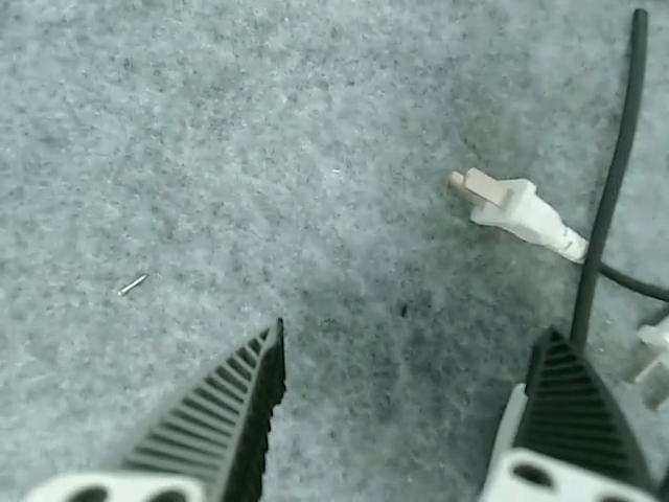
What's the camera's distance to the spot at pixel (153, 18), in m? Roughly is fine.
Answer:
0.16 m
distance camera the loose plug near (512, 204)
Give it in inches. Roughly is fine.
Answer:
5 in
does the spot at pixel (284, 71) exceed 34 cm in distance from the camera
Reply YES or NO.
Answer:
NO
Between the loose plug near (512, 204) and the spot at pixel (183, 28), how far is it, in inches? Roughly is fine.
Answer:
5 in
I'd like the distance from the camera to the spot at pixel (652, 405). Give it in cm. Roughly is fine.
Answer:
16 cm
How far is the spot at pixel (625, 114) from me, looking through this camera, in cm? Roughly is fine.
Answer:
17 cm
